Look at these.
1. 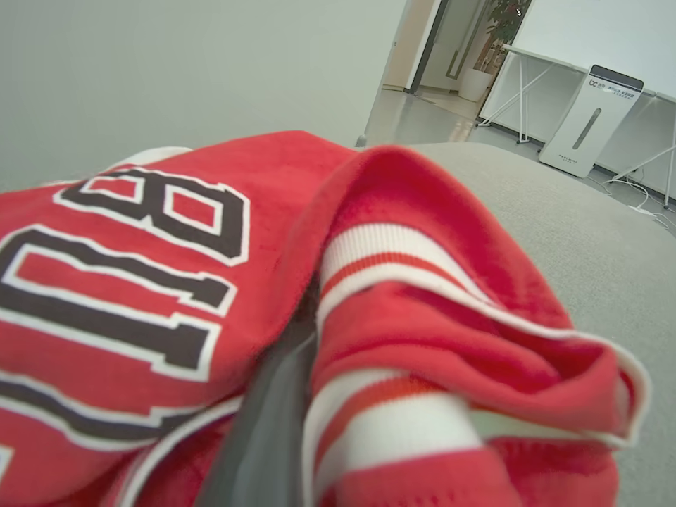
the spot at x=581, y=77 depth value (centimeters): 268
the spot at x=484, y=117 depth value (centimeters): 321
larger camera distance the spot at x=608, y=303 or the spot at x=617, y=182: spot at x=617, y=182
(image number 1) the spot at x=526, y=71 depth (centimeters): 294
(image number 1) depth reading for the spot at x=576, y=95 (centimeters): 258
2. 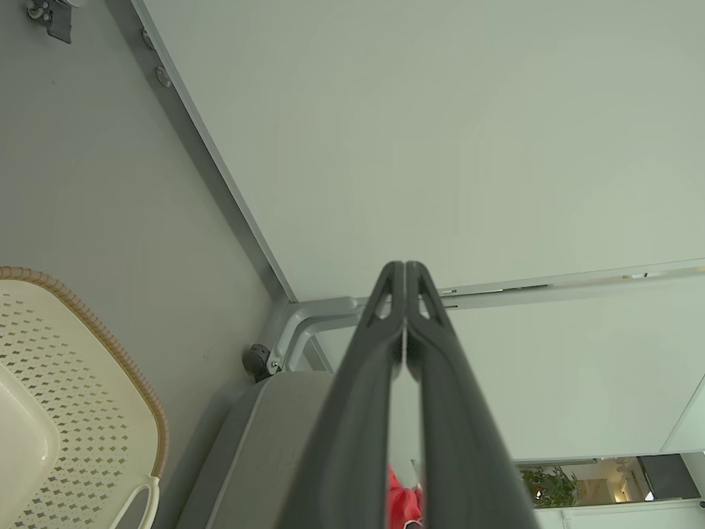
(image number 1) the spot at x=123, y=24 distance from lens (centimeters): 47
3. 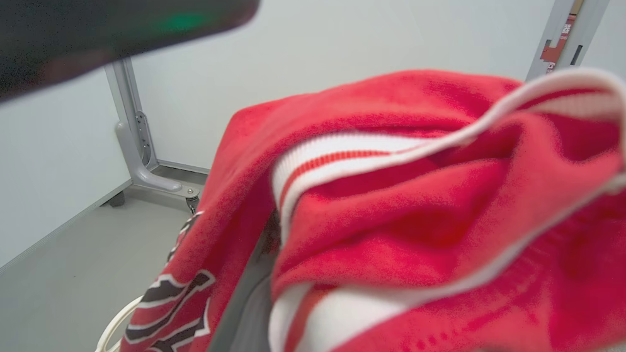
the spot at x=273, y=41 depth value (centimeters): 71
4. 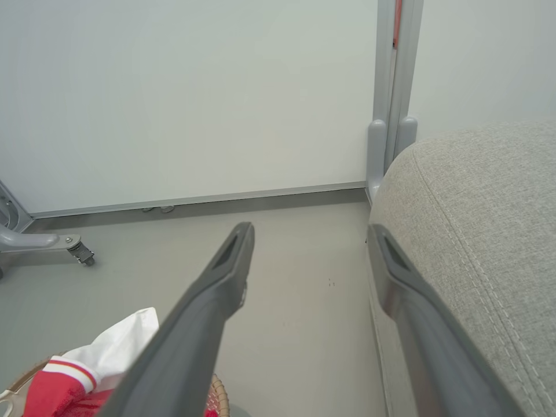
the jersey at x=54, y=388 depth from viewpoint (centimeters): 25
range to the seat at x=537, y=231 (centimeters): 18
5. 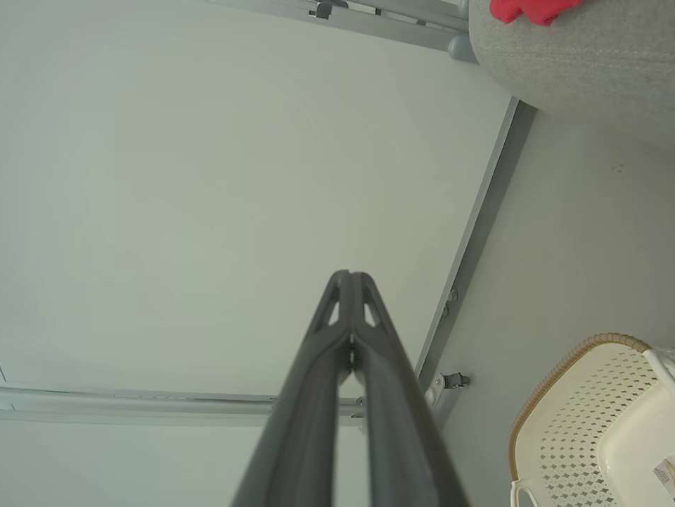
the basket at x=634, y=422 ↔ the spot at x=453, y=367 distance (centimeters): 53
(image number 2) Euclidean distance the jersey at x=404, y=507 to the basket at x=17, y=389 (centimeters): 53
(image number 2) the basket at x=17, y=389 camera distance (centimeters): 43
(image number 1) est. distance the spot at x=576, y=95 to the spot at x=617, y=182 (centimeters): 79
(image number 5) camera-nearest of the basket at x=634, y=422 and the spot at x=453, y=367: basket at x=634, y=422
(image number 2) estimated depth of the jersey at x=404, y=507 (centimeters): 56
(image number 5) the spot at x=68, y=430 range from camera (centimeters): 79
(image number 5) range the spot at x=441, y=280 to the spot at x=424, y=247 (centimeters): 11
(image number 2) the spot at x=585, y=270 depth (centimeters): 77
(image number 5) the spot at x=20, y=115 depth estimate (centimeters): 62
